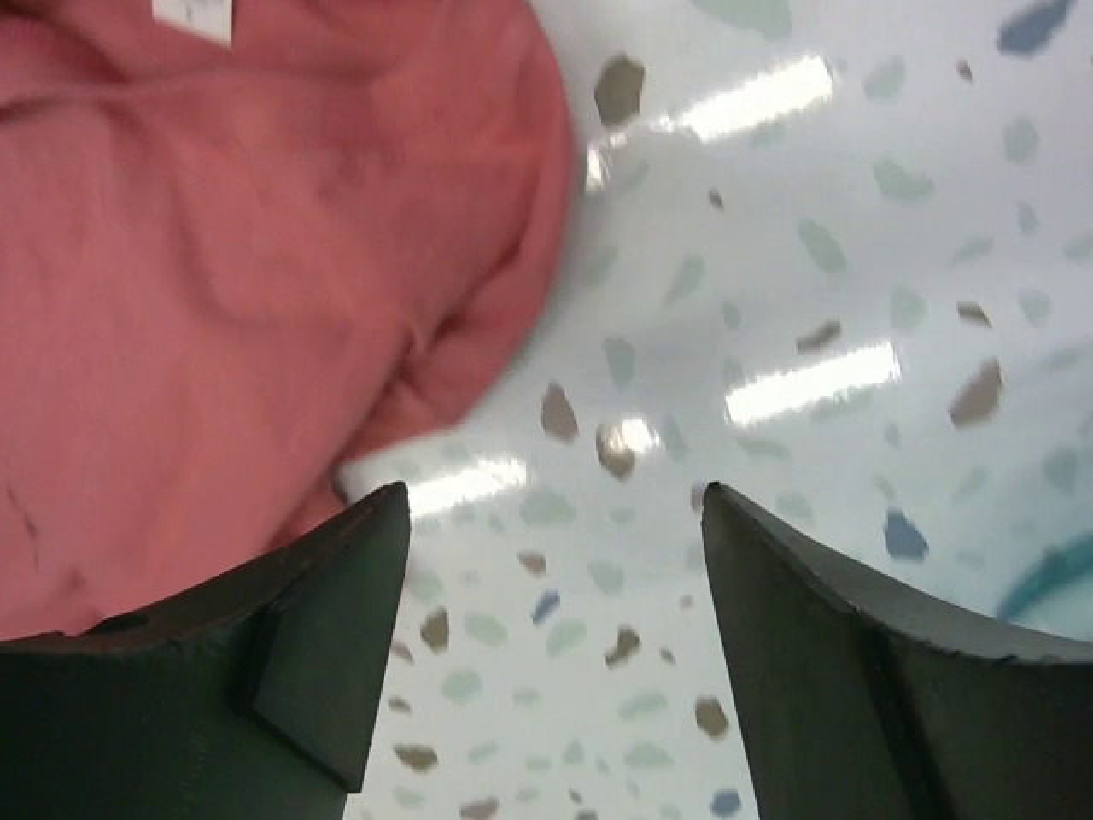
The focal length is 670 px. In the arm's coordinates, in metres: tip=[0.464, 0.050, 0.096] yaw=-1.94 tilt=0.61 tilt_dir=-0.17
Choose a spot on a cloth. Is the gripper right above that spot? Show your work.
Cloth: pixel (282, 240)
Spot straight below the gripper: (589, 408)
Offset right in the image ≈ -0.102 m
Offset up in the image ≈ 0.055 m
Image right, in the arm's axes = (cos(yaw), sin(yaw)) = (cos(-1.94), sin(-1.94)) = (-0.361, -0.933)
Image up, in the arm's axes = (-sin(yaw), cos(yaw)) = (0.933, -0.361)
Move = offset right * image right + offset up * image up = -0.102 * (-0.361, -0.933) + 0.055 * (0.933, -0.361) = (0.088, 0.075) m
Goal = tip + move = (0.464, 0.050) + (0.088, 0.075) = (0.552, 0.125) m
Distance to move = sqrt(0.088^2 + 0.075^2) = 0.116 m
Lined up (within 0.02 m)? 0.116 >= 0.02, so no
